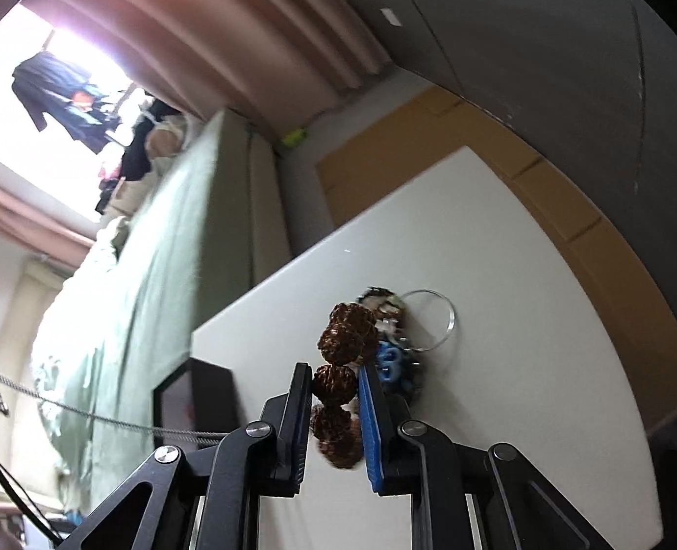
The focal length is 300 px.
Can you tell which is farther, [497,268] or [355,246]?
[355,246]

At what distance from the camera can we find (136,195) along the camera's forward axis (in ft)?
4.90

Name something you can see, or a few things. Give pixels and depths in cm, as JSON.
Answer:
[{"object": "smooth matt white tabletop", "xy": [523, 350], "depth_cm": 15.3}]

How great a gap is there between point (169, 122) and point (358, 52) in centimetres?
101.2

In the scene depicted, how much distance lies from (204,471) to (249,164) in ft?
3.71

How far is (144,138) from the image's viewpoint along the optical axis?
133.2cm

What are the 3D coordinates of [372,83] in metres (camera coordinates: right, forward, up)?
(0.181, 1.337, 0.995)

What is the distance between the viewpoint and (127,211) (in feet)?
5.08

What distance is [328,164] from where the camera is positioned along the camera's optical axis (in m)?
1.20

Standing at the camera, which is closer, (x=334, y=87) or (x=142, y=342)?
(x=142, y=342)

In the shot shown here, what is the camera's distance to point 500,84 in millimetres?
589

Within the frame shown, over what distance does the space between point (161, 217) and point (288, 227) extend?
1.613 ft

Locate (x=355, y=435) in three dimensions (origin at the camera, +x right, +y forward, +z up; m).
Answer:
(0.007, 0.111, -0.065)

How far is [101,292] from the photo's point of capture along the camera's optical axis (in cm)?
107.5

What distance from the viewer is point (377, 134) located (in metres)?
1.10

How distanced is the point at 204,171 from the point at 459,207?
2.645 ft

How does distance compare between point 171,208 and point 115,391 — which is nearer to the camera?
point 115,391

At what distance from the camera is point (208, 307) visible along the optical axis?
19.59 inches
